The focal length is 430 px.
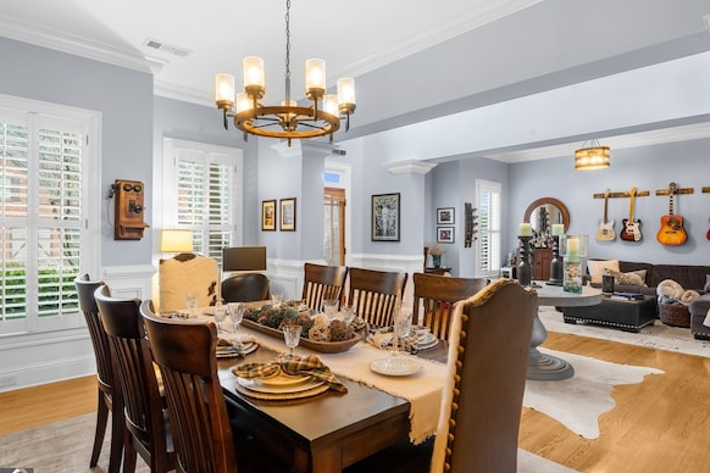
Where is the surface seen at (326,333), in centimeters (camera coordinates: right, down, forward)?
(-12, 42, 186)

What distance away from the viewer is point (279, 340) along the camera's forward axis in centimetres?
205

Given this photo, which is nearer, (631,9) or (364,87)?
(631,9)

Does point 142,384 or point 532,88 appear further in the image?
point 532,88

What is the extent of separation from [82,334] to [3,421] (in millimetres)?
957

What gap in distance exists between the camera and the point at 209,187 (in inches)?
197

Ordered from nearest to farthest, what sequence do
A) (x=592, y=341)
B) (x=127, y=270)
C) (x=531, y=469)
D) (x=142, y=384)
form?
(x=142, y=384)
(x=531, y=469)
(x=127, y=270)
(x=592, y=341)

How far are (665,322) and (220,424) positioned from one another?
646 centimetres

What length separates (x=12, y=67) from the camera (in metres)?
3.29

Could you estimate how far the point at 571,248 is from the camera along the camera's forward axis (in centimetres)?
393

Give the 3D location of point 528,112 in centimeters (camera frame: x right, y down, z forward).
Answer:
(196, -140, 491)

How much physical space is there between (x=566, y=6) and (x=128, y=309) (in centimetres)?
294

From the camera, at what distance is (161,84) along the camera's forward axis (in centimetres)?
451

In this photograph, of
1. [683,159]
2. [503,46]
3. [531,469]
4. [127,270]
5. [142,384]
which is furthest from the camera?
[683,159]

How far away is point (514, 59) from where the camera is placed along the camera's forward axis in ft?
9.64

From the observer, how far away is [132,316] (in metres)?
1.42

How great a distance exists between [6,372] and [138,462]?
5.96 feet

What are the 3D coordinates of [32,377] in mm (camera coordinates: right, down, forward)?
(-2555, 1116, 3387)

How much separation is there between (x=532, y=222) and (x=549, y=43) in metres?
6.22

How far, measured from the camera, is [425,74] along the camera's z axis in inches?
138

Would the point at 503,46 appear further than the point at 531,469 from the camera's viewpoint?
Yes

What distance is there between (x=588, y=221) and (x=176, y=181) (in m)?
6.83

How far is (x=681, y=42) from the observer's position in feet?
7.72
